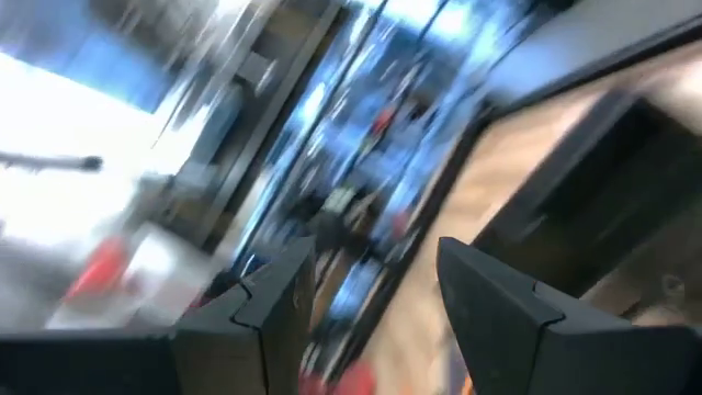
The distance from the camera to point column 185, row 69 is 2.76 metres.
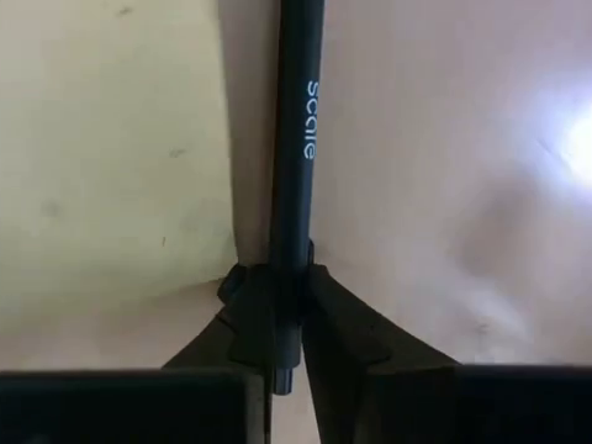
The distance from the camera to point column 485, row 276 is 0.14 metres.
